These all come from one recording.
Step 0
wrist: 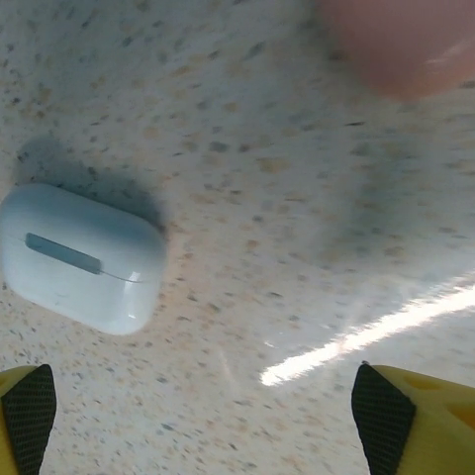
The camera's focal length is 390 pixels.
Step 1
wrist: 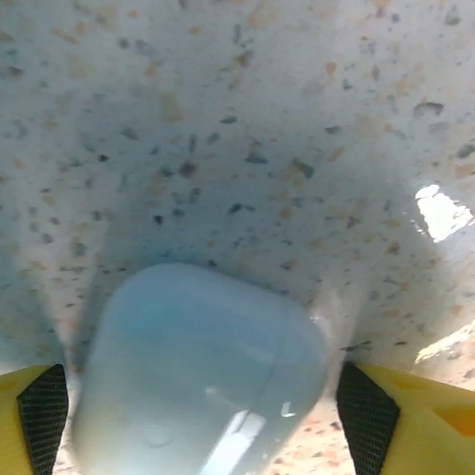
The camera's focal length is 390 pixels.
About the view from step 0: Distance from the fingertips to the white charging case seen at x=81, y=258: 2 in.
